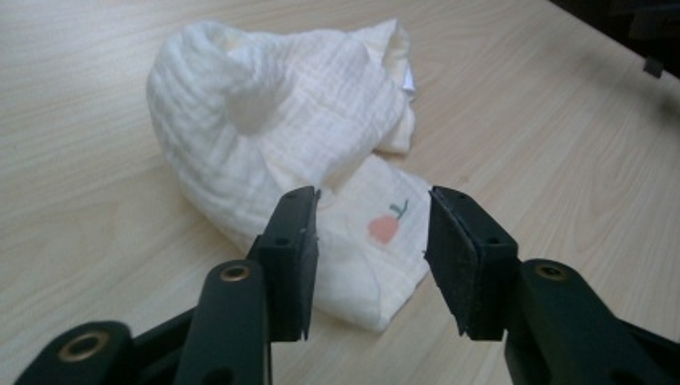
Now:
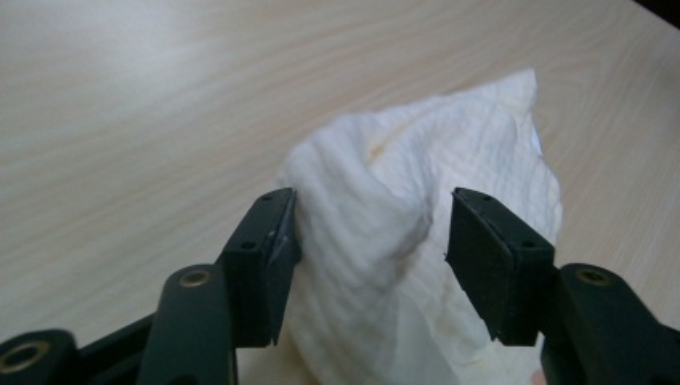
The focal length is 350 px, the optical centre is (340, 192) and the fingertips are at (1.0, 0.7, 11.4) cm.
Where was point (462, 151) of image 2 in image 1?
[316, 63]
